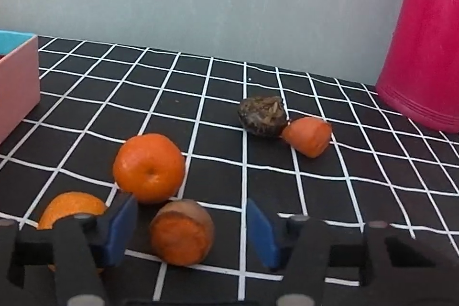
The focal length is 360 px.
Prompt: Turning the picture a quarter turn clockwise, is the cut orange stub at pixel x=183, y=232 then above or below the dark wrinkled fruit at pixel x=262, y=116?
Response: above

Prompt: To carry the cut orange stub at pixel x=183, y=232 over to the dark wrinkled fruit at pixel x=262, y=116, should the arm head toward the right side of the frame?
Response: yes

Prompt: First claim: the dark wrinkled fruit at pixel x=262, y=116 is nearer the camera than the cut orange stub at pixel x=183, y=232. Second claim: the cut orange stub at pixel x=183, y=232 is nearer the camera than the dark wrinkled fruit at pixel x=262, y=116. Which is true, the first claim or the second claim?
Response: the second claim

